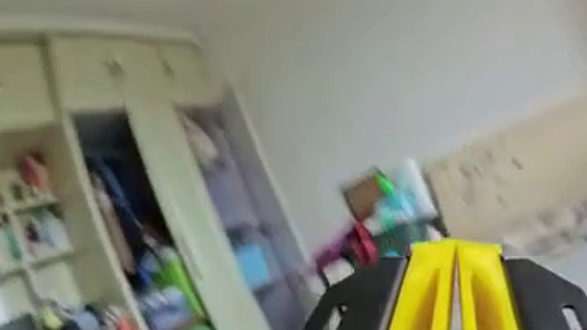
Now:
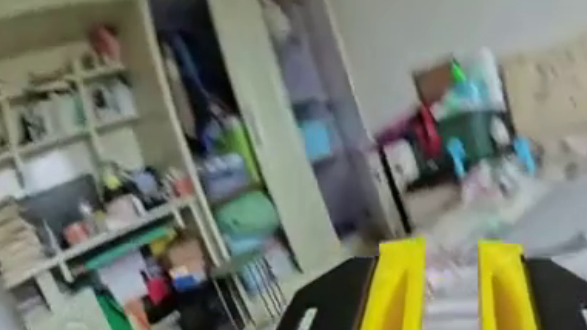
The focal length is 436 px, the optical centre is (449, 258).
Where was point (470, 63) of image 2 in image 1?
[396, 174]
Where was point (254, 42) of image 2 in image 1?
[182, 168]
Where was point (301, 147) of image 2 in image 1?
[239, 275]
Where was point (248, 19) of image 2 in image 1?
[174, 144]
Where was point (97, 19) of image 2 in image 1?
[24, 147]
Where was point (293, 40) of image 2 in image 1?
[220, 164]
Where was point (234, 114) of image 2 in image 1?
[169, 245]
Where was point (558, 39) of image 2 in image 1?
[478, 141]
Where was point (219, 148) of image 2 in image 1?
[158, 282]
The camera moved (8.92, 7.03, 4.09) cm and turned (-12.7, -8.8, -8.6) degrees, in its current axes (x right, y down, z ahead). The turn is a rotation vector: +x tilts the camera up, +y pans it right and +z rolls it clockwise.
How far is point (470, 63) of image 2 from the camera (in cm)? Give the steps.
Match in image 1: (396, 174)
Lens distortion: too large to triangulate
Estimated depth ~ 298.6 cm
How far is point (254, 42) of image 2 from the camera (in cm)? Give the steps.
Match in image 1: (182, 168)
Lens distortion: too large to triangulate
Estimated depth ~ 319.0 cm
